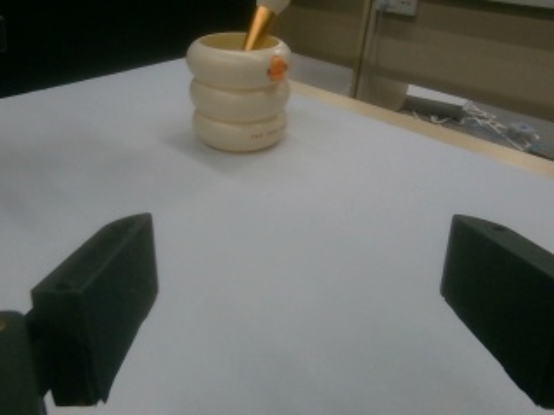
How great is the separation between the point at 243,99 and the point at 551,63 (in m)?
1.439

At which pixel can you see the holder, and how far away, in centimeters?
(241, 92), 35.0 centimeters

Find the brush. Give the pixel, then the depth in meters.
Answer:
[264, 23], 0.367 meters

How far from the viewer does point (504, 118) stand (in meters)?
2.266

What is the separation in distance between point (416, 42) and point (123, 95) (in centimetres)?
144.9

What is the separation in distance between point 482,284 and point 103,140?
396 mm

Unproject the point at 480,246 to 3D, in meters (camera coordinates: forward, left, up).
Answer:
(0.088, -0.047, -0.009)

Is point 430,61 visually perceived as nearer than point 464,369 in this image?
No

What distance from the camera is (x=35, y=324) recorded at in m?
0.063

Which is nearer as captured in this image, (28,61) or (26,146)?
(26,146)

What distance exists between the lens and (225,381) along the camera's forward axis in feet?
0.635

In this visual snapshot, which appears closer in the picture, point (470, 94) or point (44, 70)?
point (44, 70)

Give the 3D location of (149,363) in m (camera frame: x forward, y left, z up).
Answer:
(0.198, 0.068, -0.084)

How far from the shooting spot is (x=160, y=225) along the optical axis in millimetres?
289

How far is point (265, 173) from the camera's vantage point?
359 mm

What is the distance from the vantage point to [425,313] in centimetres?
23.5

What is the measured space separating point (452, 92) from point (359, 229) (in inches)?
60.56

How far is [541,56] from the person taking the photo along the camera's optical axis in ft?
4.386

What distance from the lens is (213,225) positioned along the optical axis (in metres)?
0.293
